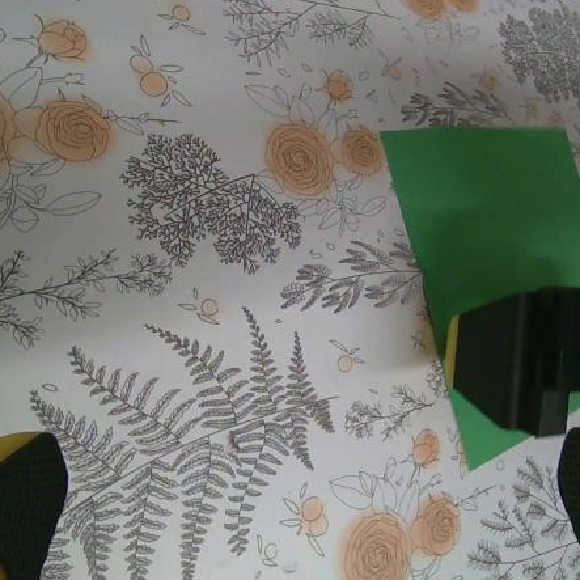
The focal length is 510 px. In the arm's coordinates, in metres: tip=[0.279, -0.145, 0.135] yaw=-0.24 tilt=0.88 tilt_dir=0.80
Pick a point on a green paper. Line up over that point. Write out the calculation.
Green paper: pixel (495, 210)
Where the gripper would land: (143, 431)
Gap right in the picture: about 0.217 m
Gap up in the picture: about 0.132 m
Picture right, in the arm's axes = (cos(yaw), sin(yaw)) = (cos(-0.24), sin(-0.24)) = (0.971, -0.238)
Picture up, in the arm's axes = (-sin(yaw), cos(yaw)) = (0.238, 0.971)
Move = gap right * picture right + gap up * picture up = 0.217 * (0.971, -0.238) + 0.132 * (0.238, 0.971) = (0.242, 0.077) m
New position = tip + move = (0.279, -0.145) + (0.242, 0.077) = (0.521, -0.068) m
Distance to move = sqrt(0.242^2 + 0.077^2) = 0.254 m
Lined up before the move (within 0.02 m)? 0.254 >= 0.02, so no
